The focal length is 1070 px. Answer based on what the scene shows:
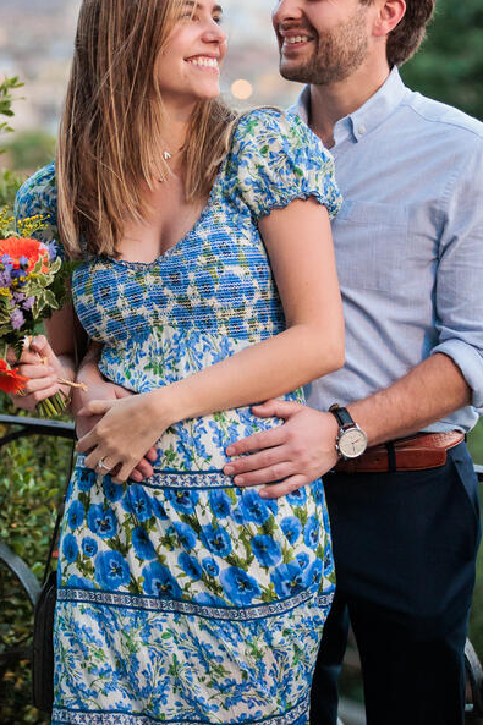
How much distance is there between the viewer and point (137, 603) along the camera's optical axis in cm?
198

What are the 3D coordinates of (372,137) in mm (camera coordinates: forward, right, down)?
(2252, 276, -475)

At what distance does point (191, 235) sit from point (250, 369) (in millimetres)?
278

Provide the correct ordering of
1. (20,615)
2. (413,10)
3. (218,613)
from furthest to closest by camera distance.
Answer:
(20,615) > (413,10) > (218,613)

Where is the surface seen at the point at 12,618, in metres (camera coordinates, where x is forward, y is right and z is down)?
(3.02, -0.64, 0.71)

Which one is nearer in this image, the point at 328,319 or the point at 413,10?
the point at 328,319

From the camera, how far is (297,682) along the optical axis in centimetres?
200

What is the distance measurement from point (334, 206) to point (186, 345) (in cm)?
39

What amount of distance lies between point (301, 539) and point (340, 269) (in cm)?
57

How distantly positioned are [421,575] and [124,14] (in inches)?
48.1

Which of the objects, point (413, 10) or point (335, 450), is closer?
point (335, 450)

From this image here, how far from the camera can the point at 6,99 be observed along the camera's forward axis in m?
3.10

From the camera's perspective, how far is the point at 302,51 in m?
2.34

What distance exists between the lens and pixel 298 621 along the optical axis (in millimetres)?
1967

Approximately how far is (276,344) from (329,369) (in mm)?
117

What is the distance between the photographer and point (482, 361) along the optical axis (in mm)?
2050

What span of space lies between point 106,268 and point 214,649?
742mm

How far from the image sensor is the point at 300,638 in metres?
1.97

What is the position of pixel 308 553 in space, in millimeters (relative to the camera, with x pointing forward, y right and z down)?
(1973, 123, 348)

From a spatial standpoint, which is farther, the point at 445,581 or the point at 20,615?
the point at 20,615

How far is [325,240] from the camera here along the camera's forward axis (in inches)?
77.9

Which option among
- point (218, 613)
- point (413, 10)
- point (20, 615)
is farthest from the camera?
point (20, 615)

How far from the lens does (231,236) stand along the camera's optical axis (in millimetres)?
1979
